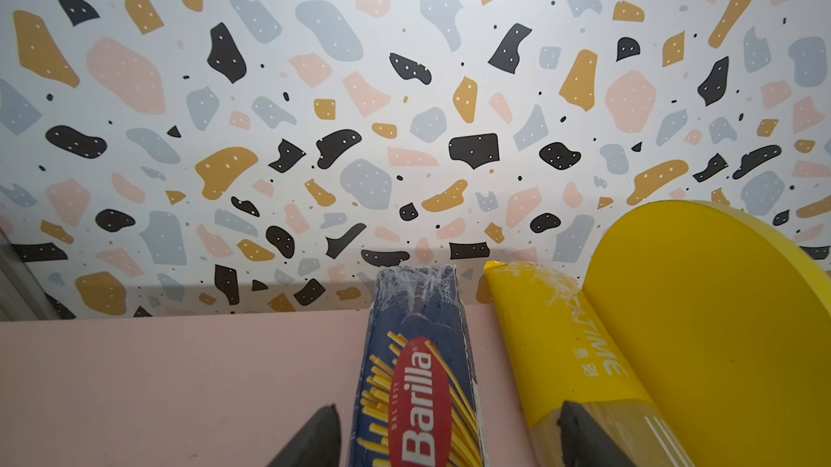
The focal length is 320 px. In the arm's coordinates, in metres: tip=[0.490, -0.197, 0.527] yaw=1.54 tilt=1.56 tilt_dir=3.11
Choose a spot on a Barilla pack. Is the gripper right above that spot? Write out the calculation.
Barilla pack: at (416, 461)
Where the gripper would land: below the picture
Gap right in the picture ≈ -0.012 m
Gap up in the picture ≈ 0.026 m
Picture right, in the arm's axes = (cos(yaw), sin(yaw)) = (cos(1.54), sin(1.54)) = (0.031, 1.000)
Picture up, in the arm's axes = (-sin(yaw), cos(yaw)) = (-1.000, 0.031)
Move = gap right × picture right + gap up × picture up = -0.012 × (0.031, 1.000) + 0.026 × (-1.000, 0.031) = (-0.026, -0.011) m
New position = tip + move = (0.490, -0.197) + (-0.026, -0.011) = (0.464, -0.208) m
Length of the move = √((-0.026)² + (-0.011)²) = 0.028 m
Lined up (within 0.02 m)? 0.028 ≥ 0.02, so no
